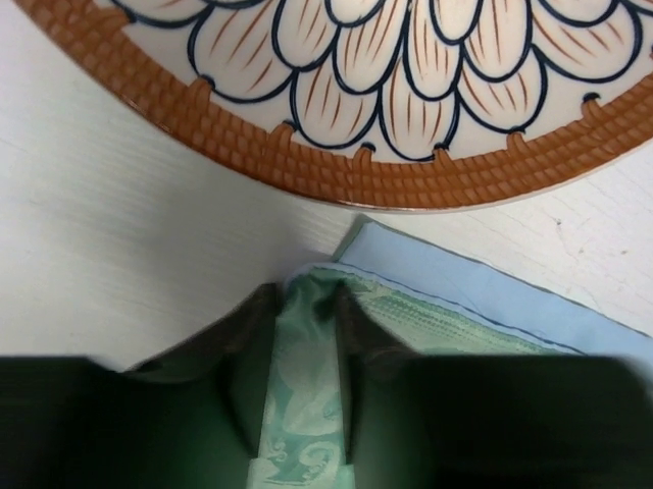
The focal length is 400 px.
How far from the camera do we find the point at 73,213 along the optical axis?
12.7 centimetres

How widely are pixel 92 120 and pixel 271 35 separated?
5.9cm

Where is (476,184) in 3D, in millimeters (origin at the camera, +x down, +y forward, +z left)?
(-16, 103, -41)

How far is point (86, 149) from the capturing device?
0.391ft

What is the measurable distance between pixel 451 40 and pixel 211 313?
11.9 centimetres

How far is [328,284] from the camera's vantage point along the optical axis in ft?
0.485

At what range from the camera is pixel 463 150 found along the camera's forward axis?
0.349ft

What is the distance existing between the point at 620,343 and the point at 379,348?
0.166 metres

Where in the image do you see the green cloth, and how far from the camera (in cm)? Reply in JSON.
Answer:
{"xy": [301, 377], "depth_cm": 16.4}

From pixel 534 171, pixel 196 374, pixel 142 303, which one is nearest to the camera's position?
pixel 196 374

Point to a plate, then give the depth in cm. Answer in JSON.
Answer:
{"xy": [408, 92], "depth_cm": 10.9}

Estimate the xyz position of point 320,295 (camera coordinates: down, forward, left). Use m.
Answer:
(0.018, 0.149, -0.001)

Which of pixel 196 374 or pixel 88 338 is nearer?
pixel 196 374

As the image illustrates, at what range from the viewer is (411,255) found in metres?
0.150

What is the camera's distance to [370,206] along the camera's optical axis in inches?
3.86

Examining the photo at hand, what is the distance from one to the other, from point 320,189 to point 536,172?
0.056 m

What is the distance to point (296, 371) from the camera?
0.163 meters

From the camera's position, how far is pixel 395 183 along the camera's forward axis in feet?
0.333

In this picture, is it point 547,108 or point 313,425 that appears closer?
point 547,108
